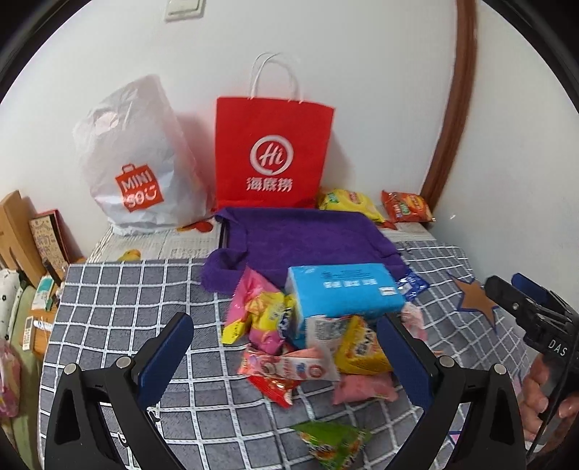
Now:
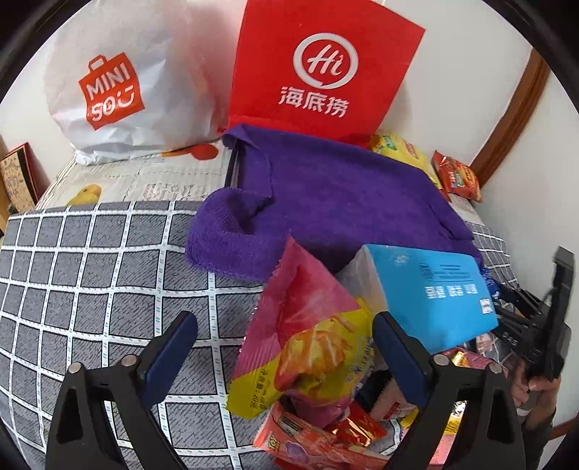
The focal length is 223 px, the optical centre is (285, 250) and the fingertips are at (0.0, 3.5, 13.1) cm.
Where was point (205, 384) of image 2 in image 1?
[212, 343]
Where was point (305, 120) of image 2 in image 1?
[266, 197]
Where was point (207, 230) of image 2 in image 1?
[211, 270]
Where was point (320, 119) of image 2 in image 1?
[275, 195]
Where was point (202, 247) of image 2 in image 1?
[209, 279]
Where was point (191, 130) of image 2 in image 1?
[194, 212]
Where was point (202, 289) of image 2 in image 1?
[211, 300]
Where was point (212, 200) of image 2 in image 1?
[212, 256]
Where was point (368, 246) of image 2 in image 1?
[292, 268]
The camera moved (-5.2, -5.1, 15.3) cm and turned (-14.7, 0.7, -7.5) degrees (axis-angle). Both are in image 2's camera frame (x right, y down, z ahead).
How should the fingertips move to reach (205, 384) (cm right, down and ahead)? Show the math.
In image 1: (212, 343)
Lens distortion: too large to triangulate
Depth by eye ≈ 11.9 cm
Right of the camera ≈ -5.2 cm
Down from the camera ≈ 8.7 cm
Offset = (right, down, depth) - fingertips = (-5.2, 8.7, 11.9) - (0.0, 3.5, 13.1) = (-5.2, 5.2, -1.2) cm
Would the fingertips close on that exact spot? no
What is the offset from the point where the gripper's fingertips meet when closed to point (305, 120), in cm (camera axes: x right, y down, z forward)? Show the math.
In image 1: (266, 197)
Lens distortion: too large to triangulate
Depth by eye ≈ 27.6 cm
Right of the camera ≈ 2.9 cm
Down from the camera ≈ -18.5 cm
Offset = (right, down, depth) - fingertips = (2.9, -18.5, 27.6) - (0.0, 3.5, 13.1) = (2.9, -22.0, 14.5) cm
Would the fingertips close on that exact spot? no
